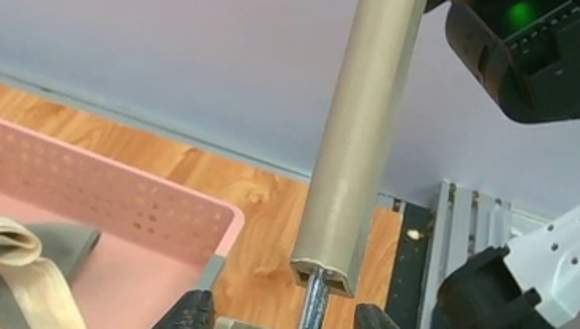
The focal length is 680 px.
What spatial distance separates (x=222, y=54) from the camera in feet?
2.763

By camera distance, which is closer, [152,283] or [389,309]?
[152,283]

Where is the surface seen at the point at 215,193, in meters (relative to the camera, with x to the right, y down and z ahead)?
(-0.081, 0.033, 0.749)

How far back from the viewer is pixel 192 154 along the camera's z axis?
2.606 ft

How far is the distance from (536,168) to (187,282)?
44.8 centimetres

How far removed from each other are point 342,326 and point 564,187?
0.363 m

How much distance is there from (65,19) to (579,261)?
667 millimetres

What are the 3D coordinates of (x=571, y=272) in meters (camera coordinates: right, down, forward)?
(0.203, 0.078, 0.483)

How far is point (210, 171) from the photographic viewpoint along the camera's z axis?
2.549 ft

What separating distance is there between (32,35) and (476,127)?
0.569m

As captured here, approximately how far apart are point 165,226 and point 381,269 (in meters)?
0.229

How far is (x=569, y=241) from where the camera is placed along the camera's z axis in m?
0.491

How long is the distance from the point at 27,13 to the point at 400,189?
1.702ft

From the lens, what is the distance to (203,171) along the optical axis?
774 mm

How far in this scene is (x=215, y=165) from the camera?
786 millimetres

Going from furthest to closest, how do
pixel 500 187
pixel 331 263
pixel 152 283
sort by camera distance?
pixel 500 187
pixel 152 283
pixel 331 263

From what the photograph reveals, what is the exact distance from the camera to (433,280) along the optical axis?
71.3 centimetres

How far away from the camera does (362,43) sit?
123 mm

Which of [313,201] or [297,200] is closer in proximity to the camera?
[313,201]

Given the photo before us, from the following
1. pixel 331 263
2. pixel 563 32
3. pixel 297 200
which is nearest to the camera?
pixel 331 263

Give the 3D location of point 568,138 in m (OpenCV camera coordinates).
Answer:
(0.322, -0.029, 0.789)

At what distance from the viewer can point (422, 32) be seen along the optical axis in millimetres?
764

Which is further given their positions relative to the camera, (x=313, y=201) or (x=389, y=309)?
(x=389, y=309)
